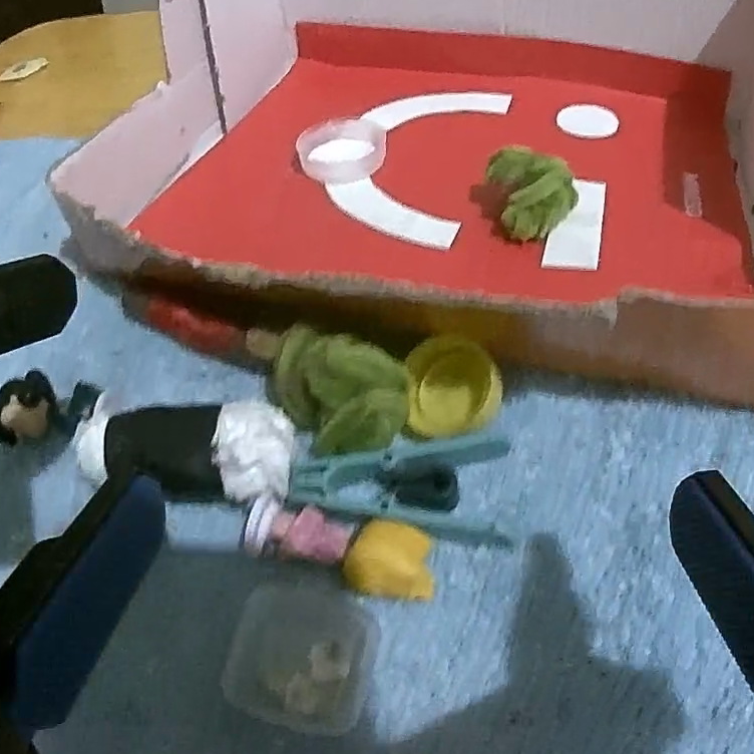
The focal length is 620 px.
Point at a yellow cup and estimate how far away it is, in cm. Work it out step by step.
Position in the image: (454, 387)
Edges: (408, 386), (503, 385)
Span in pixels = sqrt((503 - 408)^2 + (386 - 385)^2) = 95 px
Physical span ≈ 2.7 cm
Distance = focal length * physical span / span in pixels = 620 * 2.7 / 95 = 17.6 cm
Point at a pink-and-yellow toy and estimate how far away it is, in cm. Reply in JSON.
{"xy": [349, 542], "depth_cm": 15.1}
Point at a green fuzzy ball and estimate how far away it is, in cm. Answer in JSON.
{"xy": [531, 194], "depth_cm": 22.6}
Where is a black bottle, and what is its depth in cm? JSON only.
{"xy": [163, 447], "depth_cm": 15.7}
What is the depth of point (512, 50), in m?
0.322
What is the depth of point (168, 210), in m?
0.257
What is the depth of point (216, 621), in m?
0.144
